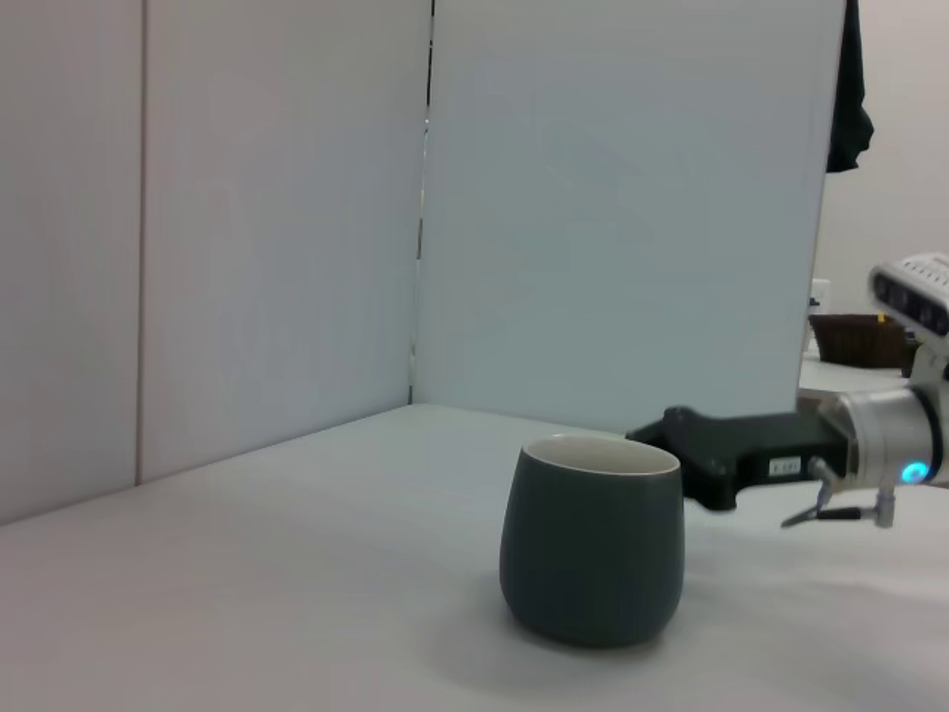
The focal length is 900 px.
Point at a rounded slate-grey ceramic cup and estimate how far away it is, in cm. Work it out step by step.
Pixel: (590, 542)
Edge pixels: (503, 536), (682, 547)
Apparent size = sqrt((682 - 503)^2 + (547 - 536)^2) = 179 px
Real size ≈ 8.9 cm
Depth = focal length * real size / apparent size = 900 * 8.9 / 179 = 44.7 cm
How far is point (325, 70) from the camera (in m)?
0.791
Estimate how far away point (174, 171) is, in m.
0.643
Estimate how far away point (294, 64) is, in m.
0.751
